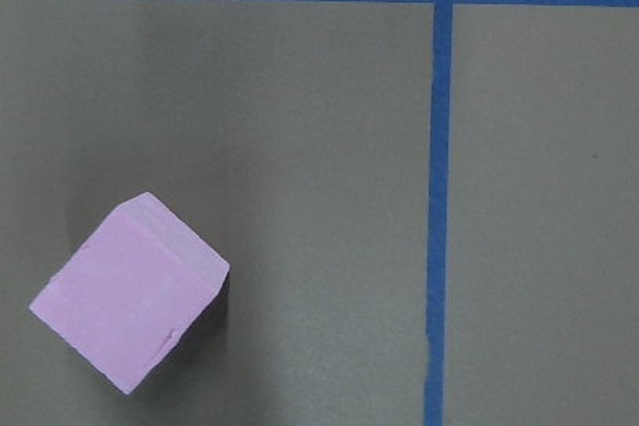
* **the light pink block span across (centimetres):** 8.1
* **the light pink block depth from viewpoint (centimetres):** 28.4
